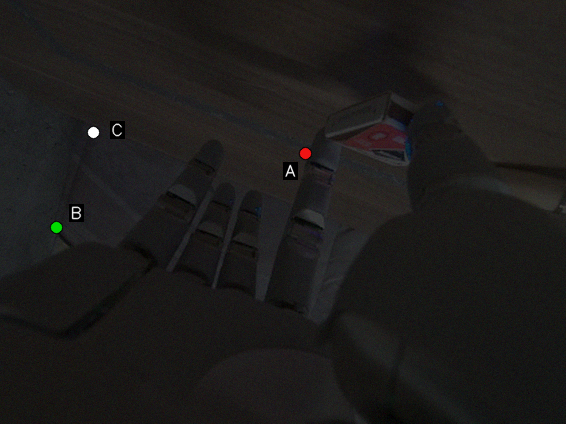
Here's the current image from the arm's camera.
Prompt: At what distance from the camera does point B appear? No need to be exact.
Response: 505 mm

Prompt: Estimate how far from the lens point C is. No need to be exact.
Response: 515 mm

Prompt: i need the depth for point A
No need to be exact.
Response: 286 mm

